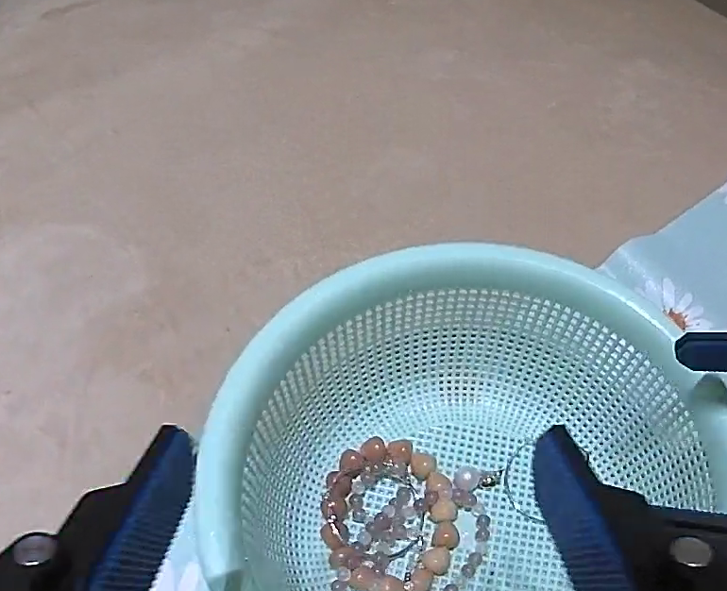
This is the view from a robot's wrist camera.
The distance from the camera to point (433, 523) is 24.2 cm.
From where the picture was taken, point (122, 316) is about 32.0 cm away.
Point (174, 189) and point (122, 316) sit about 11.3 cm from each other.
